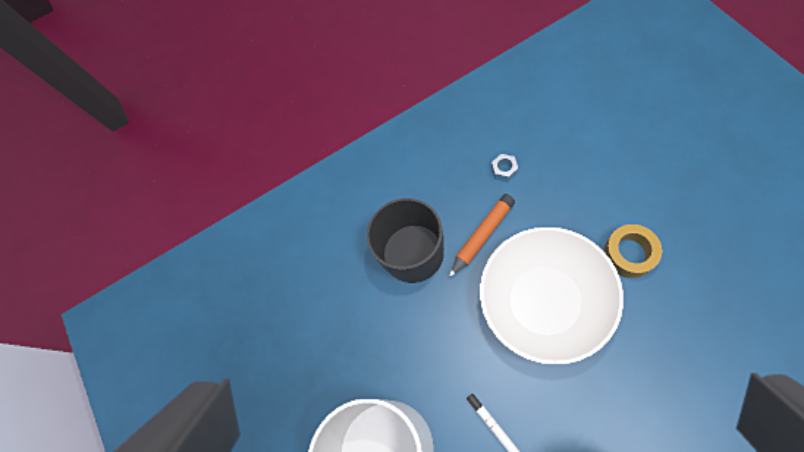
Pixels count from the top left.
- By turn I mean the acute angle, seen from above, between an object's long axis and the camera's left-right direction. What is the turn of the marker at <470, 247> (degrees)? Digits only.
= 51
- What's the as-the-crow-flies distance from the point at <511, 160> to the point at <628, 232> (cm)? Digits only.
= 14.4
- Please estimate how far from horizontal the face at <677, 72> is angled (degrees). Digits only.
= 0
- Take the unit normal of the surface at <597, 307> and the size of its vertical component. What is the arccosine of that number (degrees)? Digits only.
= 45
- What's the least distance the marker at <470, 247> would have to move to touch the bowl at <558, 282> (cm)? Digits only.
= 2.8
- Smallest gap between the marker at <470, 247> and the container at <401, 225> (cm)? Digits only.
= 1.2
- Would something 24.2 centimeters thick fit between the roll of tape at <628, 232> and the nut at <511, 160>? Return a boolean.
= False
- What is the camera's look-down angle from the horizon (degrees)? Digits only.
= 65
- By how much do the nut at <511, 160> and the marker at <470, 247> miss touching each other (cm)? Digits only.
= 2.0
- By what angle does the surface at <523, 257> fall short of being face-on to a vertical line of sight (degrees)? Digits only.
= 44
